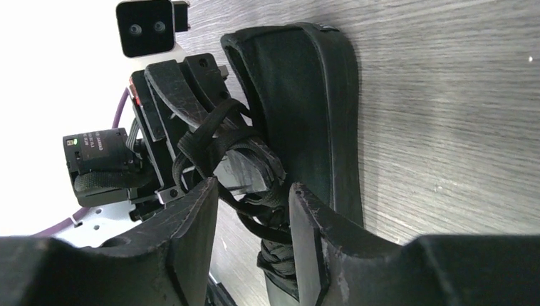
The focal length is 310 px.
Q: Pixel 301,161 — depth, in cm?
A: About 19.4 centimetres
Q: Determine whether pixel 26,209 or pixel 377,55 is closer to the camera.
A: Pixel 377,55
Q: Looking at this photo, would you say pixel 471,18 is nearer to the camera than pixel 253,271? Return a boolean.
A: True
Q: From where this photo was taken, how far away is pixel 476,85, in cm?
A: About 14.1 centimetres
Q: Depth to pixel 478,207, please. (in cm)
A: About 15.2 centimetres
